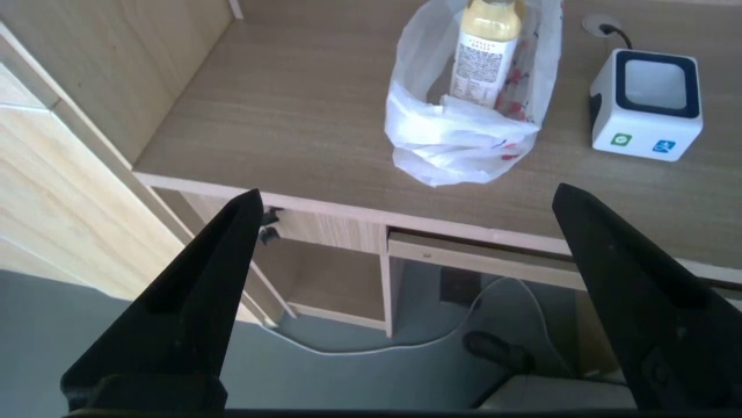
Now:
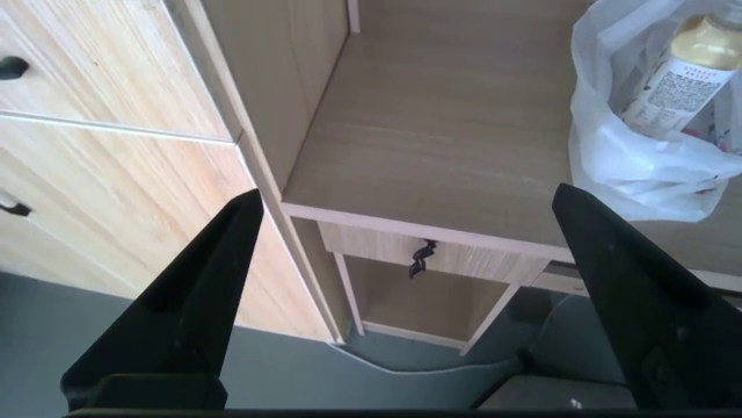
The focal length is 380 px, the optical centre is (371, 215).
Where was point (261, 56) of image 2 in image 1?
[74, 31]
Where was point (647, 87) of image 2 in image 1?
[454, 60]
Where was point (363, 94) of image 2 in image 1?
[231, 75]
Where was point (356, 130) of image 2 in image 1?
[215, 107]
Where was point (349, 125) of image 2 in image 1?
[210, 103]
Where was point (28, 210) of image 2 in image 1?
out of view
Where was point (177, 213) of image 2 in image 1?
[46, 183]
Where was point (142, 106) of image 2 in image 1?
out of view
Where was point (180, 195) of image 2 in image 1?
[38, 165]
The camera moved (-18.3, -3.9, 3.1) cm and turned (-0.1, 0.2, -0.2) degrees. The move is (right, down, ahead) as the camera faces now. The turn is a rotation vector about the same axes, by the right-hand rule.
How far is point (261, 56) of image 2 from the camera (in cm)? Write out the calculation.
In image 1: (74, 31)
Lens distortion: small
With the camera's turn undone = (74, 31) rotated by (0.1, -0.2, 0.2) degrees = (72, 29)
Disparity in x = 72 - 261 = -189 px
Pixels from centre = 72 - 371 = -299 px
Depth = (focal length × move right - pixels from centre × move ahead) / disparity = (380 × (-18.3) - (-299) × 3.1) / (-189) = (-6954 - (-926.9)) / (-189) = -6027.1 / (-189) = 31.9 cm
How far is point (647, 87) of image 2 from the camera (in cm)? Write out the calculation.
In image 1: (454, 60)
Lens distortion: small
With the camera's turn undone = (454, 60) rotated by (0.1, -0.2, 0.2) degrees = (453, 60)
Disparity in x = 453 - 647 = -194 px
Pixels from centre = 453 - 371 = 82 px
Depth = (focal length × move right - pixels from centre × move ahead) / disparity = (380 × (-18.3) - 82 × 3.1) / (-194) = (-6954 - 254.2) / (-194) = -7208.2 / (-194) = 37.2 cm
